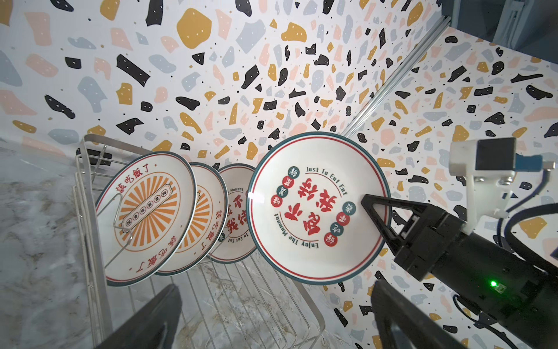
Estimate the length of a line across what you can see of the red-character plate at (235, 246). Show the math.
Physical size ≈ 18.8 cm
Edges: (230, 262), (242, 164)
Apparent size = √((242 - 230)² + (262 - 164)²) = 99 px
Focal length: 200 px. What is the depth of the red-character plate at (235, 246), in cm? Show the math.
Depth = focal length × physical size / apparent size = 200 × 18.8 / 99 = 38.0 cm
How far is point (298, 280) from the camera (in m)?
0.263
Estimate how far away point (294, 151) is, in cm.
30.1
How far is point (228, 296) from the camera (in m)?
0.398
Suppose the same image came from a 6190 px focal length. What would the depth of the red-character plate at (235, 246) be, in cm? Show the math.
Depth = focal length × physical size / apparent size = 6190 × 18.8 / 99 = 1175.5 cm
